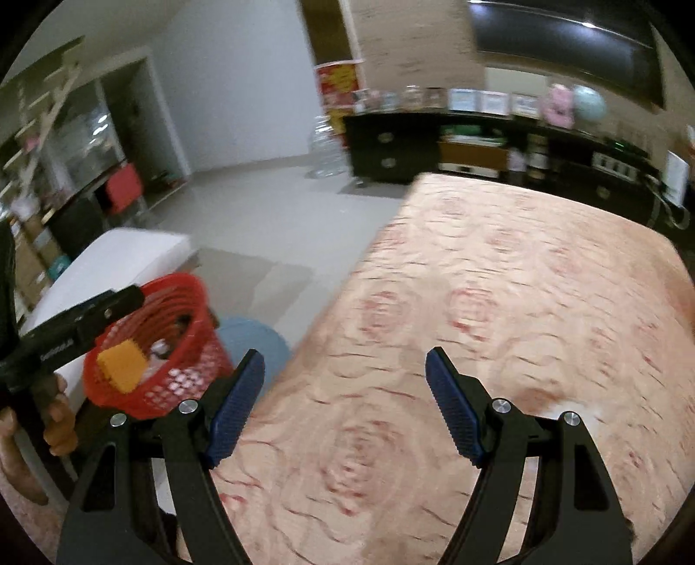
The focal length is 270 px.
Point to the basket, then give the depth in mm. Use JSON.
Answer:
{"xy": [173, 374], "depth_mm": 205}

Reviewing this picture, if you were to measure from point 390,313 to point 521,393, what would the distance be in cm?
15.7

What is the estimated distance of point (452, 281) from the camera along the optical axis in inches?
11.68

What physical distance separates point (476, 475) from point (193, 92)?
3.425m

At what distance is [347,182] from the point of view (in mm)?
1617

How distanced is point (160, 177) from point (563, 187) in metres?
4.601

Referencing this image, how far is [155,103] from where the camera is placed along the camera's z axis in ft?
7.472

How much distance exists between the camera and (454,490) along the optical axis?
14.2 cm

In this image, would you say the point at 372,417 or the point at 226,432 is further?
the point at 372,417

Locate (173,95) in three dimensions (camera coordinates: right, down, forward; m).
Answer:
(-2.085, -2.321, 2.125)

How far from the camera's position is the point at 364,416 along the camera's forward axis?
20.5cm

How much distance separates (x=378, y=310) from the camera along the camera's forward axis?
28.7 cm

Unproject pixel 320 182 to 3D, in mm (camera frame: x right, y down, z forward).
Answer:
(-170, -706, 1724)

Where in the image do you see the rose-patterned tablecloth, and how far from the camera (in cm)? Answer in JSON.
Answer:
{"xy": [499, 313], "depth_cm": 25.0}

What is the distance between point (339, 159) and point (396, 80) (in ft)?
2.291

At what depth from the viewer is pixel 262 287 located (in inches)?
40.29

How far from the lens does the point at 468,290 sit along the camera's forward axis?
281mm

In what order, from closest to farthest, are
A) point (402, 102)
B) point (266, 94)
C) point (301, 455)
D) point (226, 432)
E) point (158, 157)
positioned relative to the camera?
1. point (226, 432)
2. point (301, 455)
3. point (402, 102)
4. point (266, 94)
5. point (158, 157)
